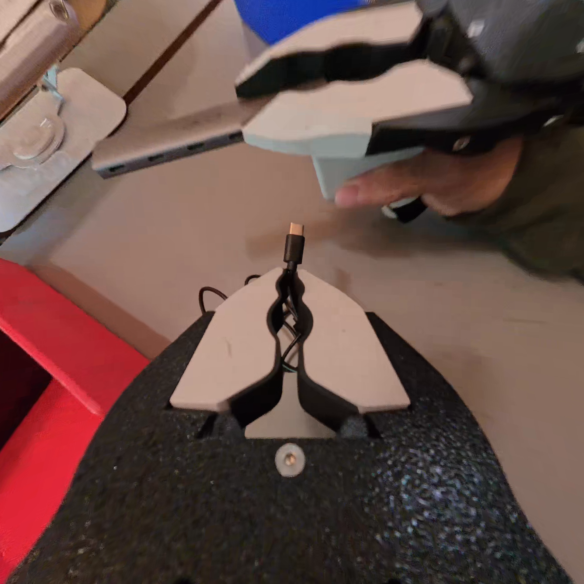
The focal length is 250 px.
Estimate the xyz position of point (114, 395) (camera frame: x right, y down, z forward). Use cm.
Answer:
(-9.5, 5.5, 13.1)

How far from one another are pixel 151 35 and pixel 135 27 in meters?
0.037

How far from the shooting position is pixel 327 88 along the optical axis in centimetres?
10.2

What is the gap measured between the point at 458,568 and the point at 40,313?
25.1 centimetres

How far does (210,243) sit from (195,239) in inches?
0.71

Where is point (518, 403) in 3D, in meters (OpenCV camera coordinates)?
(0.158, 0.078, 0.171)

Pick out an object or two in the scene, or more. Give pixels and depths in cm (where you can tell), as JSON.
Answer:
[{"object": "grey hub", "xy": [172, 142], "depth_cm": 11.8}, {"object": "red box", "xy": [38, 347], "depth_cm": 13.0}, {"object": "thin black USB-C cable", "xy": [290, 319]}]

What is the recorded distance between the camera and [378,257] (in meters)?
0.215

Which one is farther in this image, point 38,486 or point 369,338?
point 38,486

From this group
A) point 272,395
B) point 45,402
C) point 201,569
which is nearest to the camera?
point 201,569

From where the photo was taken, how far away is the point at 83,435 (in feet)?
0.705

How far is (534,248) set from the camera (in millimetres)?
165

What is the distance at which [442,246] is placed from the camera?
0.207 metres

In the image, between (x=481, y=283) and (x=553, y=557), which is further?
(x=481, y=283)

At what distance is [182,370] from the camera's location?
0.072m

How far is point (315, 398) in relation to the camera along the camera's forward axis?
0.071 m

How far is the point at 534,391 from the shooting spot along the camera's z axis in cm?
17.1

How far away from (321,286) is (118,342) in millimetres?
207
